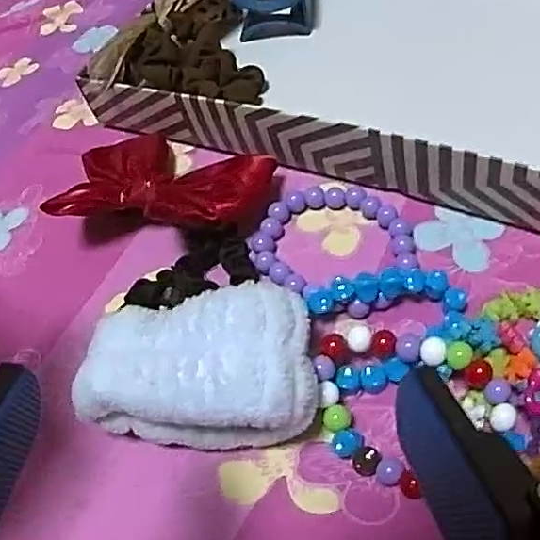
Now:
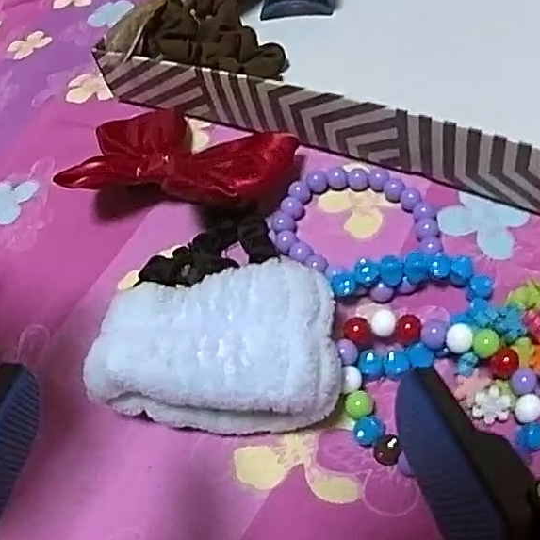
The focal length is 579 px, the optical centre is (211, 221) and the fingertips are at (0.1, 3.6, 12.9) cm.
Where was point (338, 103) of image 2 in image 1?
[314, 124]
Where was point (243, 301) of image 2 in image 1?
[220, 322]
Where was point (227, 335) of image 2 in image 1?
[206, 356]
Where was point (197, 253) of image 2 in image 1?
[179, 275]
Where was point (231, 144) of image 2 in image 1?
[212, 167]
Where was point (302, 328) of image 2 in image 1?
[277, 347]
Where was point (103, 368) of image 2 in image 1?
[89, 390]
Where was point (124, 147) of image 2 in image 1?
[109, 173]
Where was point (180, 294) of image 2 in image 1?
[162, 316]
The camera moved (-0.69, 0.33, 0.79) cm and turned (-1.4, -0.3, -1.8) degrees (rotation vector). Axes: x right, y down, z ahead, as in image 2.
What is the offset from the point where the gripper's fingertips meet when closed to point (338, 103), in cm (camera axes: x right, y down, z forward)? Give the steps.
Same point in image 1: (314, 124)
Lens distortion: too large to triangulate
Estimated depth ≈ 23.1 cm
Right of the camera ≈ 5.2 cm
Down from the camera ≈ -4.9 cm
From the fingertips = (right, down, depth) − fingertips = (5.2, -4.9, 23.1) − (0.1, 3.6, 12.9) = (5.1, -8.5, 10.2) cm
Between the fingers? no
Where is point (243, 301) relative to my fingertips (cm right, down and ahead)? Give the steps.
Same point in image 1: (220, 322)
Lens distortion: small
With the camera's turn undone = (220, 322) rotated by (1.4, 0.3, 1.8) degrees = (220, 308)
Shift in x = 220 − 243 = -23 px
Pixels from centre = 220 − 211 = 9 px
Depth = (focal length × move right − pixels from centre × move ahead) / shift = (579 × (-0.69) − 9 × 0.79) / (-23) = (-399.51 − 7.11) / (-23) = -406.62 / (-23) = 17.7 cm
Right of the camera = (x − centre x) × depth / focal length = (243 − 211) × 17.7 / 579 = 1.0 cm
Down from the camera = (y − centre y) × depth / focal length = (301 − 221) × 17.7 / 579 = 2.4 cm
From the fingertips = (right, down, depth) − fingertips = (1.0, 2.4, 17.7) − (0.1, 3.6, 12.9) = (0.9, -1.2, 4.8) cm
Between the fingers? no
